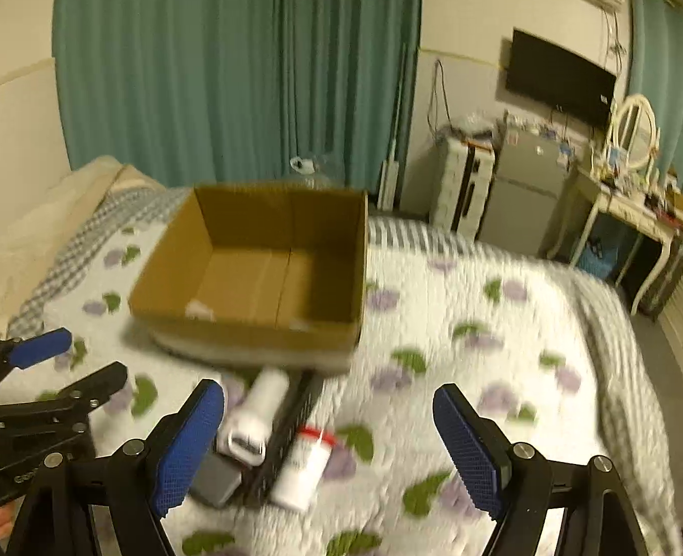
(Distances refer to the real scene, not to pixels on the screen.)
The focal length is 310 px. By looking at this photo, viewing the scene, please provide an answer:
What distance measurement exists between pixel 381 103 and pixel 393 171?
489mm

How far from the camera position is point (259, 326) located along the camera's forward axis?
237 millimetres

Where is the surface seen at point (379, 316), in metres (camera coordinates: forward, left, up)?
(0.374, -0.047, -0.046)

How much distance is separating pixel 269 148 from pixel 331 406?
2.071 m

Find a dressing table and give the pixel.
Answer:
[633, 203]

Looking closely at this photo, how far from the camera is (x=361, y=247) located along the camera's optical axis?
0.325 meters

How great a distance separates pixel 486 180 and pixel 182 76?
1589 mm

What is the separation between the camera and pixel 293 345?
0.256m

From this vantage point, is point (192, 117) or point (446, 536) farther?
point (192, 117)

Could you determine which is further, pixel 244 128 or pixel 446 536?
pixel 244 128

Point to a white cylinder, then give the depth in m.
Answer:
(258,406), 0.258 m

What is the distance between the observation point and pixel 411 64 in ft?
5.253

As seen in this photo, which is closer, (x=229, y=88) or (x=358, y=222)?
(x=358, y=222)

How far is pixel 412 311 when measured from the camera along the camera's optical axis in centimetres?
37.8

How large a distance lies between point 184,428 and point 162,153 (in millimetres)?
1458

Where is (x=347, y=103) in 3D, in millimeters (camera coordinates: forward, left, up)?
(1912, -48, 1207)

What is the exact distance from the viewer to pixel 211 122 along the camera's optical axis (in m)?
1.376

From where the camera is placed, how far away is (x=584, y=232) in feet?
4.429

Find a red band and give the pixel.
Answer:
[319,435]

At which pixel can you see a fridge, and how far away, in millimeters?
(526, 188), 1434 millimeters

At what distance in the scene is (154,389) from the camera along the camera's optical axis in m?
0.256
